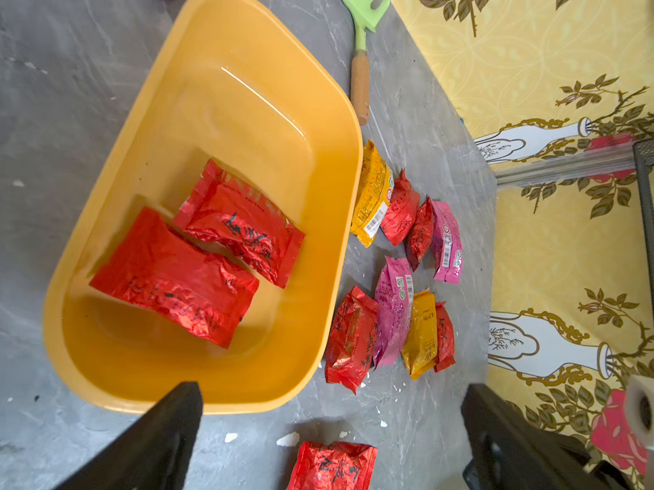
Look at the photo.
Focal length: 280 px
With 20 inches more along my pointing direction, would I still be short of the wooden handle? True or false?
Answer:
false
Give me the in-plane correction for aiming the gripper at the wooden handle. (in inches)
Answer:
1.6 to the right, 4.4 up
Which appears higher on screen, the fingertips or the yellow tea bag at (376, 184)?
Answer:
the yellow tea bag at (376, 184)
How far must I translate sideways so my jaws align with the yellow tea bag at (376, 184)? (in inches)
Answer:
2.3 to the right
